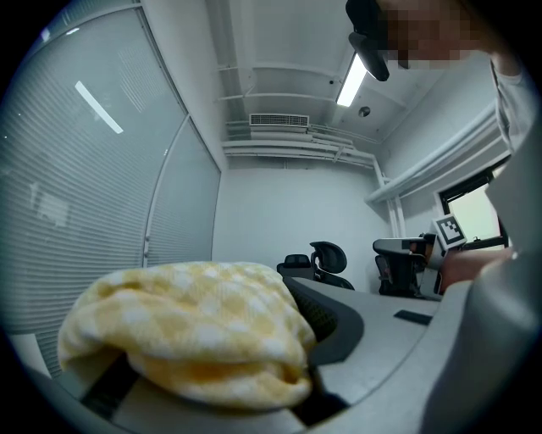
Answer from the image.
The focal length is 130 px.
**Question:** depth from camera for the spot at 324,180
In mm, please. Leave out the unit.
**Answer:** 2338

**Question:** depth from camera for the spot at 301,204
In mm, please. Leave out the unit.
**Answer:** 2164

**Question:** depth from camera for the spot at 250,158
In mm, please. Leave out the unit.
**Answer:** 2442

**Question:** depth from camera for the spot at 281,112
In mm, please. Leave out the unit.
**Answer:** 1963

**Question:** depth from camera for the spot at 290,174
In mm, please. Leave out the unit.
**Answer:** 2347

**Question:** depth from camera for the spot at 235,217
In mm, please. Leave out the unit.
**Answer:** 2002

